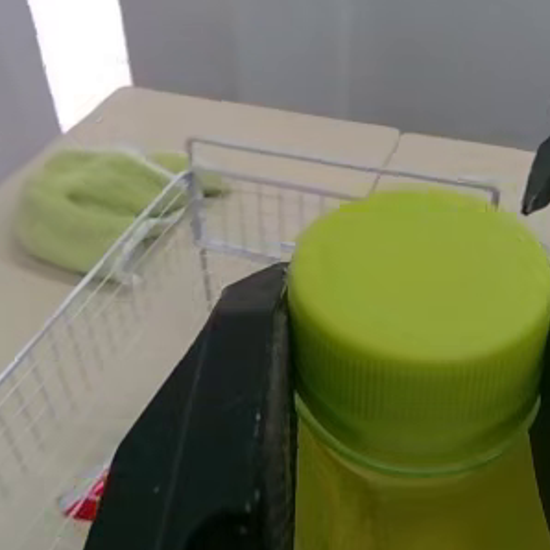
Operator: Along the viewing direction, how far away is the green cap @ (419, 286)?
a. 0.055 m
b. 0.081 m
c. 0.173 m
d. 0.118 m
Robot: b
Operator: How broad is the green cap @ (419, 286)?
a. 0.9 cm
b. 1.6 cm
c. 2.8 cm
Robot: c
